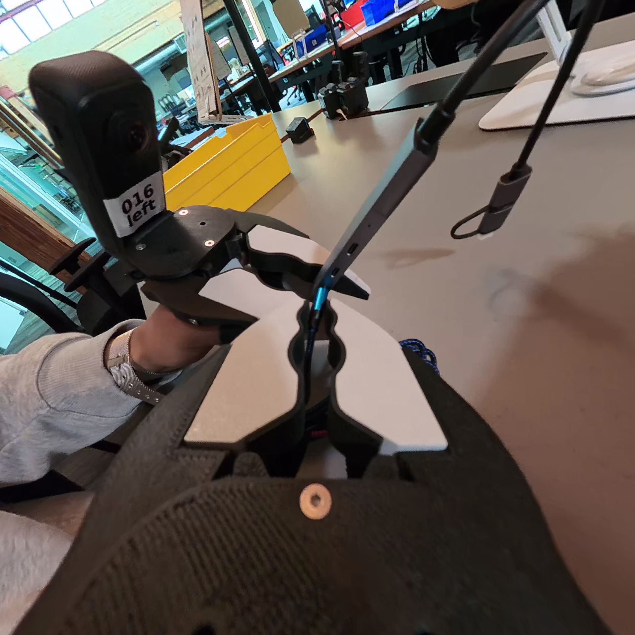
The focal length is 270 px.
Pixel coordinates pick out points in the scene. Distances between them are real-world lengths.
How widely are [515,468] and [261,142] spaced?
560mm

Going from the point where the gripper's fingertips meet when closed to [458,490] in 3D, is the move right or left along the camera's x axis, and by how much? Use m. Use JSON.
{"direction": "right", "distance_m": 0.030}

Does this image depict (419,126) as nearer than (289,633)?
No

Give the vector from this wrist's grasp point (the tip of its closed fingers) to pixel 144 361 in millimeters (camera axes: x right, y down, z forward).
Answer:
(-141, 43, 71)

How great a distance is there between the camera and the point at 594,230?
7.45 inches

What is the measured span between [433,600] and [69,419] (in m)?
0.31

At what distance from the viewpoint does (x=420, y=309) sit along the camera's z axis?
0.21 metres

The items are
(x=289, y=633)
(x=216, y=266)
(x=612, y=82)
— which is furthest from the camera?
(x=612, y=82)

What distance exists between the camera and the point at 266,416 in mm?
71

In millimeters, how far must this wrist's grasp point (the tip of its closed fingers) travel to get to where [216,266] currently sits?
78

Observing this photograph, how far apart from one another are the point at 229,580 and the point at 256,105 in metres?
4.79

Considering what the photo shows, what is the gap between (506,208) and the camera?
161 mm

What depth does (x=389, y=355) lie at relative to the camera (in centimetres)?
9.3

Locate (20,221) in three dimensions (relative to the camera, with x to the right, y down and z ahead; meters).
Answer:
(-1.456, -0.473, 1.307)

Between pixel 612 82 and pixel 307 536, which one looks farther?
pixel 612 82

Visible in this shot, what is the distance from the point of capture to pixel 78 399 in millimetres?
229

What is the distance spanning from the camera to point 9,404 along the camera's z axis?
227 millimetres

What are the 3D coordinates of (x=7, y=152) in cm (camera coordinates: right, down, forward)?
(-530.9, -281.8, 456.2)

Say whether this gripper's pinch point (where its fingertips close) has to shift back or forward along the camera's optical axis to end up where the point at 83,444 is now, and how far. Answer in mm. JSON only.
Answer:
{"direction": "forward", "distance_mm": 116}

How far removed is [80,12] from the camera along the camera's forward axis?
169.60 inches

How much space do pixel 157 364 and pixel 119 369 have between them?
3.3 centimetres

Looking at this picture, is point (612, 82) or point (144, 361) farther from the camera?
point (612, 82)

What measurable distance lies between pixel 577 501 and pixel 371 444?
4.70 inches

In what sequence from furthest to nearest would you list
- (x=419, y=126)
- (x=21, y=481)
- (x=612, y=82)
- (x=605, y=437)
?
(x=612, y=82)
(x=21, y=481)
(x=605, y=437)
(x=419, y=126)

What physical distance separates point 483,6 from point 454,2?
62.55 inches

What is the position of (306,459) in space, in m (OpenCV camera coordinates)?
(-0.008, 0.094, 0.175)

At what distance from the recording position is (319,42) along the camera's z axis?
8.290 ft
